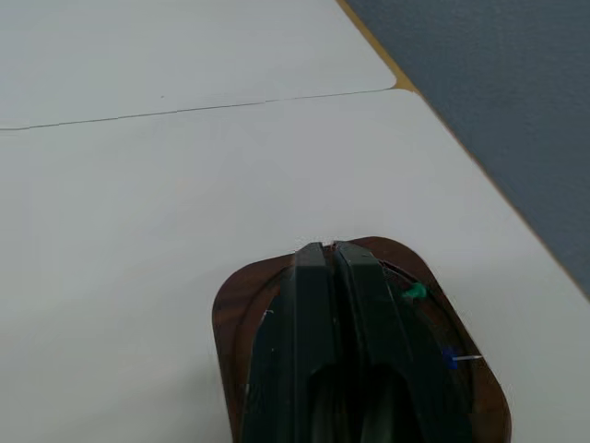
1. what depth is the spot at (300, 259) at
79mm.
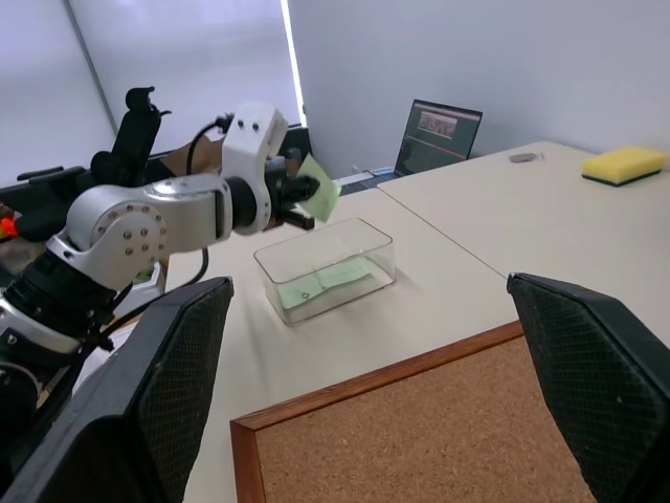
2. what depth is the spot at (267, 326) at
458mm.
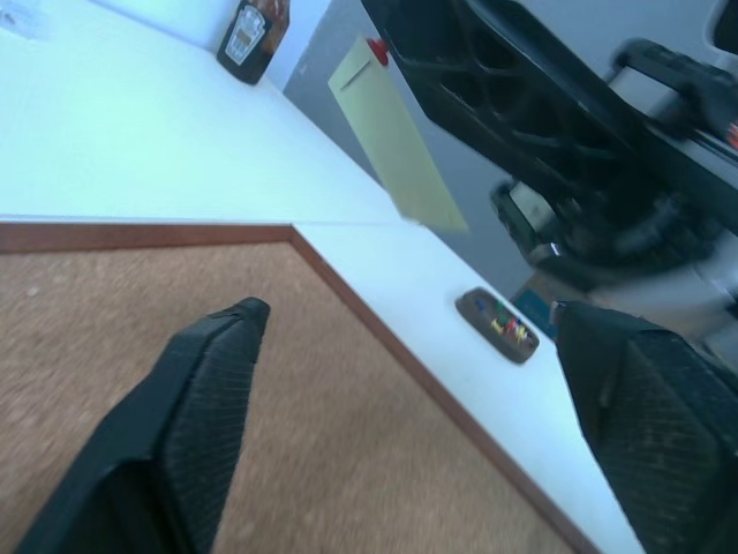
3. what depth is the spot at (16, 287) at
183mm.
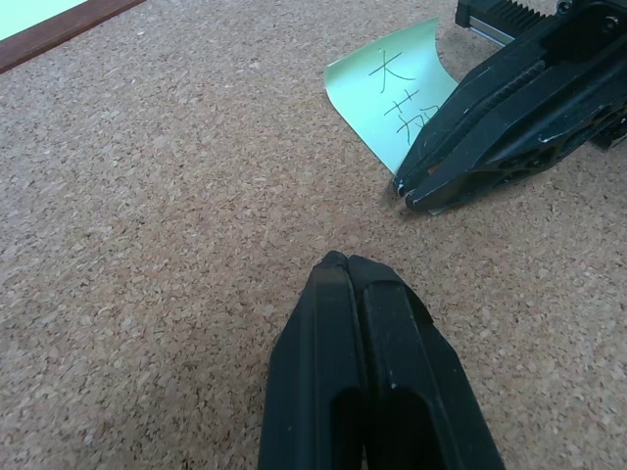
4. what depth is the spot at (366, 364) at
62mm.
